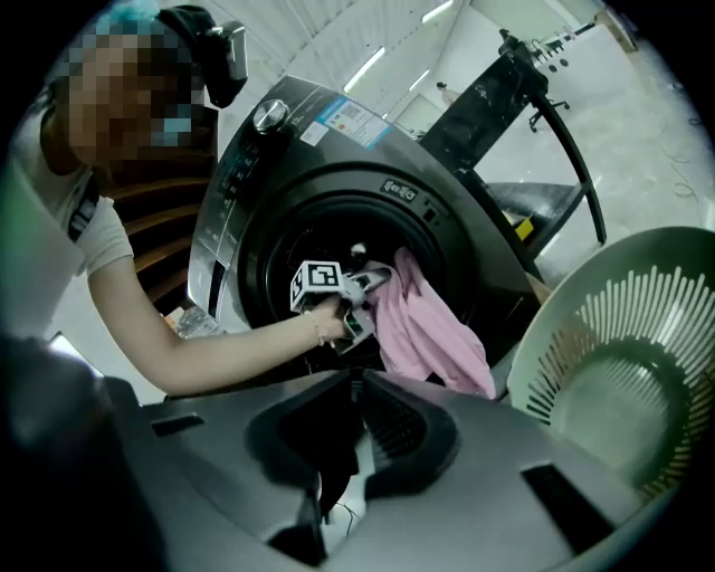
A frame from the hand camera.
Euclidean the spot at (302, 317)–the spot at (269, 254) (meters):
0.144
distant one of the spot at (302, 317), the spot at (470, 179):
spot at (470, 179)
sensor-to-spot at (429, 189) distance (meters):
0.243
the spot at (399, 154) camera depth (meters):
0.222
sensor-to-spot at (265, 247) distance (meters):
0.288
camera range to the spot at (225, 165) (meters):
0.223
distance the spot at (265, 247) to the spot at (470, 179) (meters):
0.514
